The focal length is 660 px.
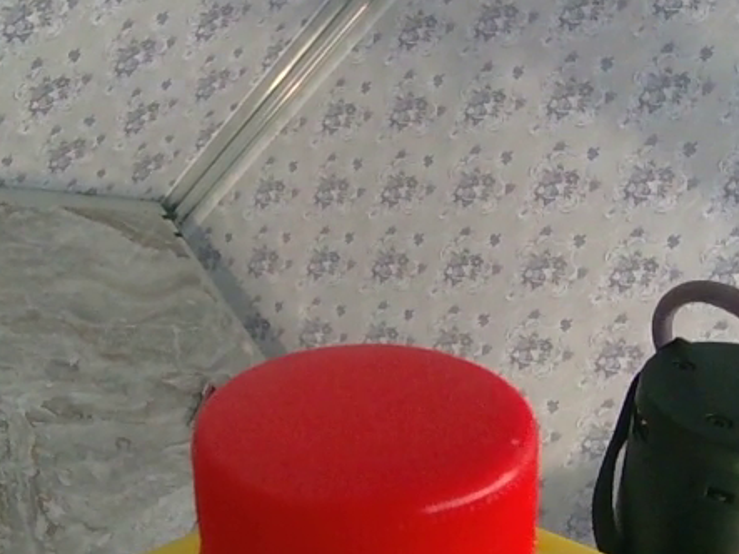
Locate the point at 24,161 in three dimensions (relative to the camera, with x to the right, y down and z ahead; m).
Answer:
(-0.341, -0.114, 0.640)

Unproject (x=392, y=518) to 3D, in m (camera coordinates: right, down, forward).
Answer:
(0.002, 0.019, 0.050)

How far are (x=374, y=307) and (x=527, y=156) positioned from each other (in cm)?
24.0

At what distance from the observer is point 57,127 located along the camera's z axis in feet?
2.083

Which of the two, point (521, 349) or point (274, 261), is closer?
point (521, 349)

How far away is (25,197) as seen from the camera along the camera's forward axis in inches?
25.10

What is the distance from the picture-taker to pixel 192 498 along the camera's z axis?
0.526 metres

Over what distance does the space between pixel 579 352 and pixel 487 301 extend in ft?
0.357

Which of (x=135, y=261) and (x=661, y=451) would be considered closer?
(x=661, y=451)

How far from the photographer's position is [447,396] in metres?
0.065

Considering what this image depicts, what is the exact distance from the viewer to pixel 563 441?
680mm

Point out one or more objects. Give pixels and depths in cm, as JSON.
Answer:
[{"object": "red cap", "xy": [366, 508], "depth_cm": 5.0}]

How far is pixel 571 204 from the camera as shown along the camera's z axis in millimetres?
672

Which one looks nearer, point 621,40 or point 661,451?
point 661,451

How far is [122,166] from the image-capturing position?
74.5 cm

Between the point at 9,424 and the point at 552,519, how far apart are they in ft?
1.739

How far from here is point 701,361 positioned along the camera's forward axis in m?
0.190
